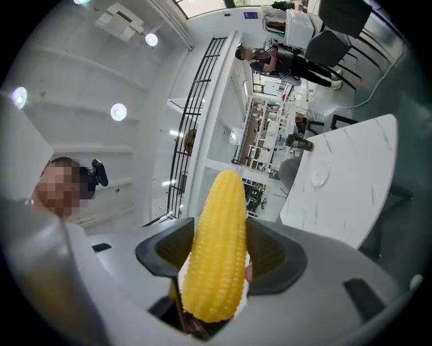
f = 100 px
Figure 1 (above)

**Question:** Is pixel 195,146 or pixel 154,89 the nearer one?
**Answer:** pixel 195,146

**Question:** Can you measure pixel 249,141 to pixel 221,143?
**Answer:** around 11 feet

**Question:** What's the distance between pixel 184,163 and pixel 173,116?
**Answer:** around 10 feet

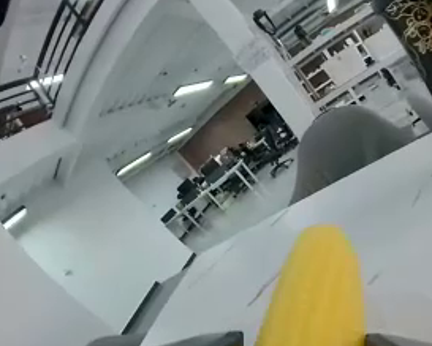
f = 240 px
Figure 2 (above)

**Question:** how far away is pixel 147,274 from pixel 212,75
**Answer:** around 14 feet

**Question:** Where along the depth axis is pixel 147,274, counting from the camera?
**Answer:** around 14 feet

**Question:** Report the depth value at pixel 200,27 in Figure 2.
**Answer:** around 11 feet

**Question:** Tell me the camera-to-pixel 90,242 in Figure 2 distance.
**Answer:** around 13 feet

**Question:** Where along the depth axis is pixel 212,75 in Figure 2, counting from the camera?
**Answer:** around 18 feet

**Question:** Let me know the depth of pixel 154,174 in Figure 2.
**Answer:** around 19 feet

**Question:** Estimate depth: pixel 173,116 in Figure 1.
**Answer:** around 15 feet

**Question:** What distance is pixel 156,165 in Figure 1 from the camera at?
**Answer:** around 15 feet

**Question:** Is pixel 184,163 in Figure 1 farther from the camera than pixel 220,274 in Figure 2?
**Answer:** yes

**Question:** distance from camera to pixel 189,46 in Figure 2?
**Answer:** around 12 feet

